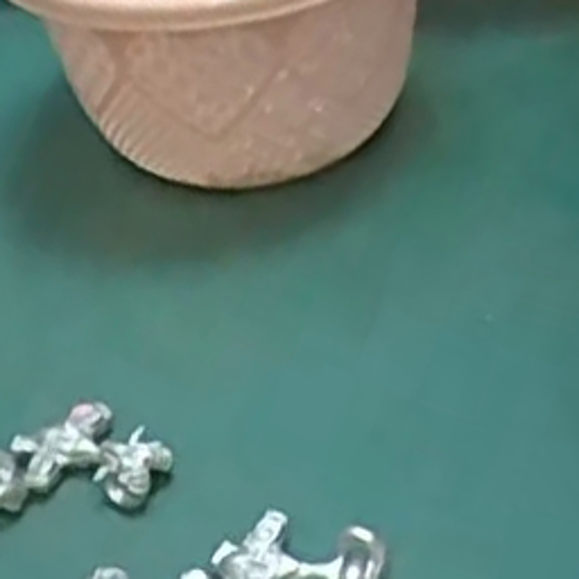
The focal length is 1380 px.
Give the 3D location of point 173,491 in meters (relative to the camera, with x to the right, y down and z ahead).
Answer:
(-0.030, 0.053, 0.366)

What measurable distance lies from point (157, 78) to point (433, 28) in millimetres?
152

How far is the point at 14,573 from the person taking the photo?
35.5 centimetres

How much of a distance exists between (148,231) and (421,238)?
88mm

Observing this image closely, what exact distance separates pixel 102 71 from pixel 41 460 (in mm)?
124

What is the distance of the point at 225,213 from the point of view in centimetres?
45.3

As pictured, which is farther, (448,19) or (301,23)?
(448,19)

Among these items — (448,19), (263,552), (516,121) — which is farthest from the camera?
(448,19)

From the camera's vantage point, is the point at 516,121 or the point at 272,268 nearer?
the point at 272,268

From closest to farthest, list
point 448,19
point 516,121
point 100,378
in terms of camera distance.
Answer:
point 100,378 → point 516,121 → point 448,19

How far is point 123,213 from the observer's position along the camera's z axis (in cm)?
45.8

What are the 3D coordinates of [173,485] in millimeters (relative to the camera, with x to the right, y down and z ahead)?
(-31, 52, 368)

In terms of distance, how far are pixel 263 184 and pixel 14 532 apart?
0.152 metres

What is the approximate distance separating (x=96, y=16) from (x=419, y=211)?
121 millimetres

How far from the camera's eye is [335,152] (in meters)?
0.460

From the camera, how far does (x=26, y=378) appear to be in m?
0.401

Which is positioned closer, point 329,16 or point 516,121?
point 329,16

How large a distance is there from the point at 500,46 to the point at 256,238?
0.503 ft

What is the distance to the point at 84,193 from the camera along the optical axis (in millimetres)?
465

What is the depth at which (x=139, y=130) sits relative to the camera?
453 millimetres

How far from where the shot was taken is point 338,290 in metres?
0.417

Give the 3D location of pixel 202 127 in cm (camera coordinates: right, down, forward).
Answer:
(-2.7, -5.1, 43.7)

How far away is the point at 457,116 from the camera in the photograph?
0.489 metres
